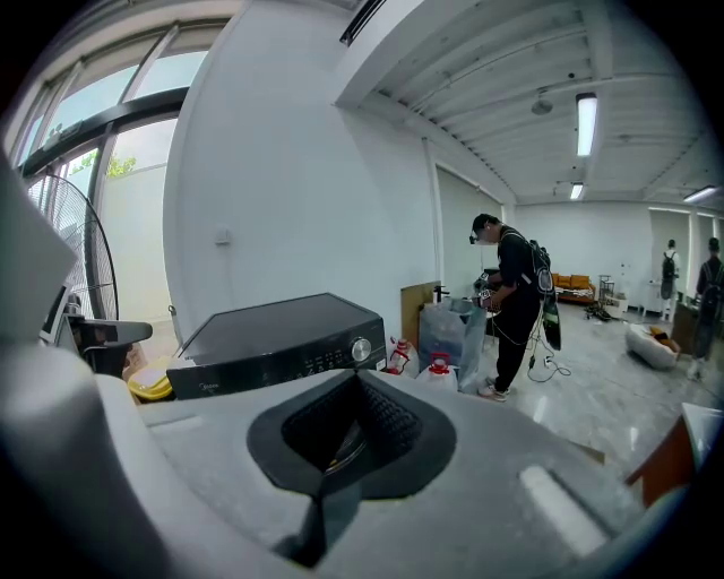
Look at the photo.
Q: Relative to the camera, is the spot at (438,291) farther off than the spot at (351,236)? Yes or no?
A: yes
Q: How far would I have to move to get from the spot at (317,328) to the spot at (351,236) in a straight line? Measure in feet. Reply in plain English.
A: I get 3.0 feet.
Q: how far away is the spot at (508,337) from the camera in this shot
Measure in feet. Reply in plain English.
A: I'd estimate 3.4 feet.
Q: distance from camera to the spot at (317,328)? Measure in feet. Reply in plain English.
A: It's 1.5 feet away.
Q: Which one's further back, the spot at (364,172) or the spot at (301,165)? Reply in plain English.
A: The spot at (364,172) is the farther one.
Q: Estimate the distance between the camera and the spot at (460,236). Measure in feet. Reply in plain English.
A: 7.4 feet from the camera.
